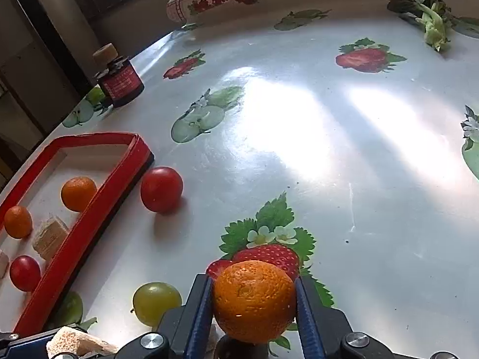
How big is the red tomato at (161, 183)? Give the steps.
Real span ≈ 3.3 cm
Edge pixels: (161, 166), (161, 212)
Span in the image = 212 - 166 = 46 px
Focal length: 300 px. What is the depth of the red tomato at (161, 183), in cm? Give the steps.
Distance from the camera = focal length × real span / span in the image = 300 × 3.3 / 46 = 21.5 cm
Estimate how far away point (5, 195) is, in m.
0.338
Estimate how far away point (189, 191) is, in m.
0.230
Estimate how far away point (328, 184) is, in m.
0.191
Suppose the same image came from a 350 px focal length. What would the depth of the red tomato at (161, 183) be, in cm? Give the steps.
Distance from the camera = focal length × real span / span in the image = 350 × 3.3 / 46 = 25.1 cm
